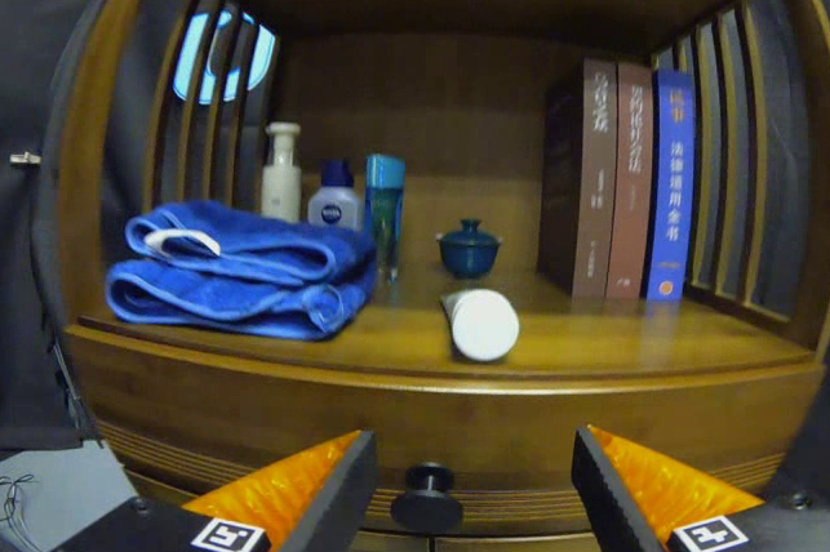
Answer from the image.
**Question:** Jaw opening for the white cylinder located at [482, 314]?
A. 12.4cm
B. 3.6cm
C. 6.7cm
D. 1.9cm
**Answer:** B

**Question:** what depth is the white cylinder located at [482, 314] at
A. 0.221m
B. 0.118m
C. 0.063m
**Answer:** A

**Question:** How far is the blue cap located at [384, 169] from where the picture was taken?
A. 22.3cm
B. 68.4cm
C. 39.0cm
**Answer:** C

